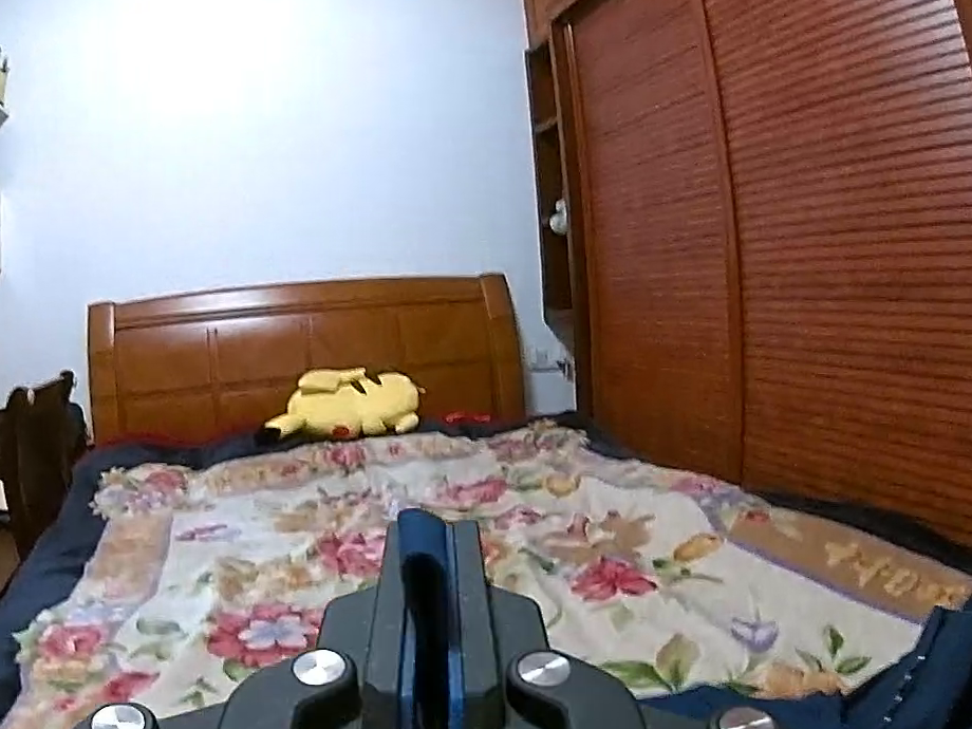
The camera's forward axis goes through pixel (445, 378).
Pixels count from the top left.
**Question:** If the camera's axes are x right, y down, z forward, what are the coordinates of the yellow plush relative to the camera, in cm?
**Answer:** (-28.6, 6.2, 188.6)

